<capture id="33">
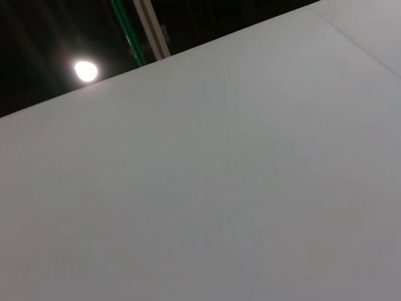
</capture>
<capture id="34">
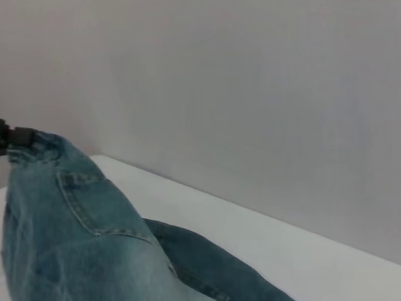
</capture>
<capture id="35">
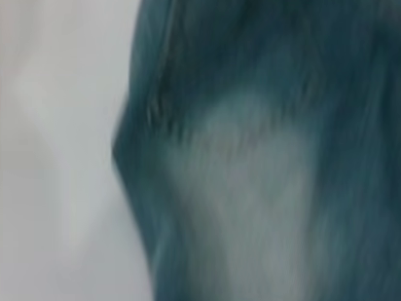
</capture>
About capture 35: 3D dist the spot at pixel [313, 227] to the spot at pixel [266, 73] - 11 cm
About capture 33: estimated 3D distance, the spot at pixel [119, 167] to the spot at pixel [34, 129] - 32 cm
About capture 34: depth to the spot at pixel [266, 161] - 61 cm
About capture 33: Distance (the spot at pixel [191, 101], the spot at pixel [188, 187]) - 26 cm
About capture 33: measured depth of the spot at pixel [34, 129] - 93 cm
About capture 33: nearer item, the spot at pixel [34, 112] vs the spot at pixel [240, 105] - the spot at pixel [240, 105]
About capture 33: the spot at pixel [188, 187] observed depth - 68 cm
